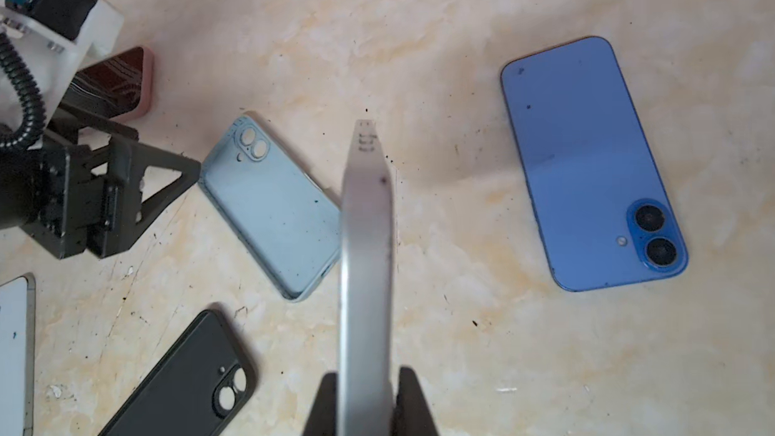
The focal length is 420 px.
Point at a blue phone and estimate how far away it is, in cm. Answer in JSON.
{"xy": [599, 202], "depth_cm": 25.0}
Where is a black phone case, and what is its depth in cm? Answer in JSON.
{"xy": [171, 417], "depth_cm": 32.3}
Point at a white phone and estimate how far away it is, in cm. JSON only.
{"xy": [4, 378], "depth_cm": 39.1}
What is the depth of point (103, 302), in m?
0.38
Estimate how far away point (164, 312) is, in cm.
35.4
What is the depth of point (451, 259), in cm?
27.9
